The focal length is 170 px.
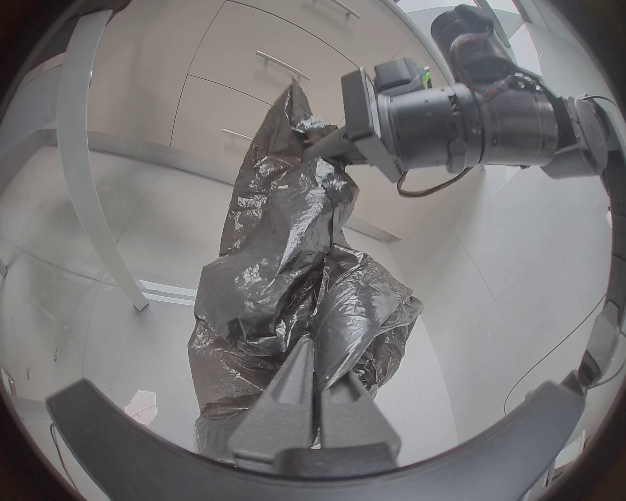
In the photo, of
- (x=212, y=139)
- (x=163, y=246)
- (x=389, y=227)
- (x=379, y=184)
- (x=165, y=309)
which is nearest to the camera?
(x=165, y=309)

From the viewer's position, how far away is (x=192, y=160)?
1.559 ft

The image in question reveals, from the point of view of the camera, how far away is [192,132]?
365 mm

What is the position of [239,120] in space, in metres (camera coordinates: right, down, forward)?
(-0.206, -0.368, 0.378)

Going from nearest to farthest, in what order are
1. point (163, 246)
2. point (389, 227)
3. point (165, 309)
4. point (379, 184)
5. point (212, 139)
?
point (165, 309), point (163, 246), point (212, 139), point (379, 184), point (389, 227)

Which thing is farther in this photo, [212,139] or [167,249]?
[212,139]

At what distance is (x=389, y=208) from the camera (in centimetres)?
78.3

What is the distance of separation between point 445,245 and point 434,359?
613 mm

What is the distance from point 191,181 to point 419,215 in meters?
1.103

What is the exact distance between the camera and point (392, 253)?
1076 millimetres

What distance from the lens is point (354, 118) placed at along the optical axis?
3.12 inches

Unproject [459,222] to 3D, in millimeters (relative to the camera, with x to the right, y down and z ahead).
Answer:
(800, -156, 729)

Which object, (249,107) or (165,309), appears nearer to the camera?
(165,309)

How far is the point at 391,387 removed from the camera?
17.27 inches

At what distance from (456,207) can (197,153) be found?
121.6cm

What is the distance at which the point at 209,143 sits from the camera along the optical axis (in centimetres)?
40.5

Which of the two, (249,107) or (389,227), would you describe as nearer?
(249,107)

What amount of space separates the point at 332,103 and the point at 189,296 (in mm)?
617

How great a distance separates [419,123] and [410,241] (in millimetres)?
1058

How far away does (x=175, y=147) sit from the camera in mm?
379

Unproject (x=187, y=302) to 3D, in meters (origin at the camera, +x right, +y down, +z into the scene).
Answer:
(-0.268, 0.110, 0.304)

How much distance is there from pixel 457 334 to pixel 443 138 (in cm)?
99.0

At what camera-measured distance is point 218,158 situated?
453mm
